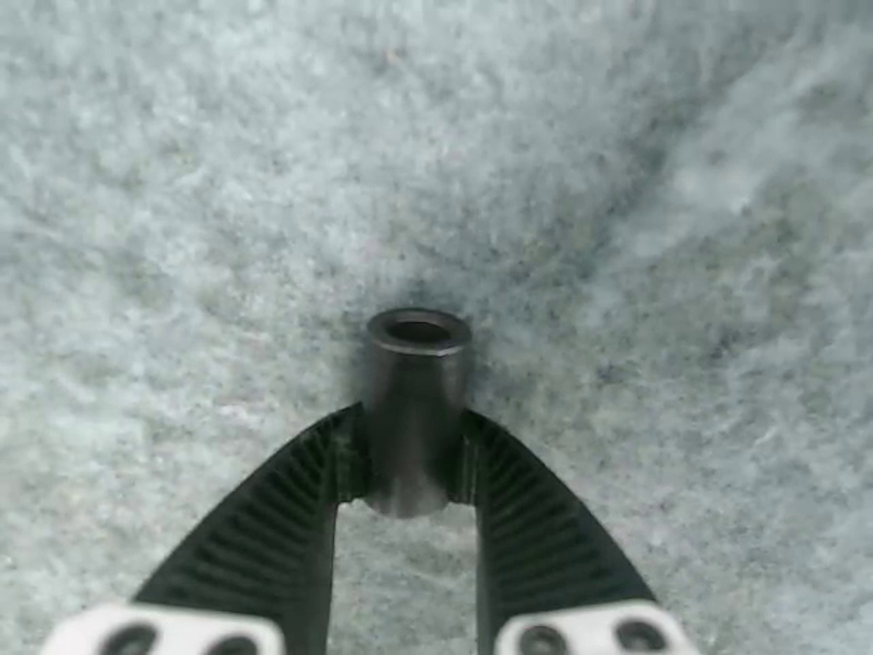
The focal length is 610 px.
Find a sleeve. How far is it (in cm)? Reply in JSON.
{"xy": [412, 389], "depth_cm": 10.1}
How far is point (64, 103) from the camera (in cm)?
9.9
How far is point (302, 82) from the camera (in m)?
0.10
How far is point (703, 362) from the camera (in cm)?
11.4
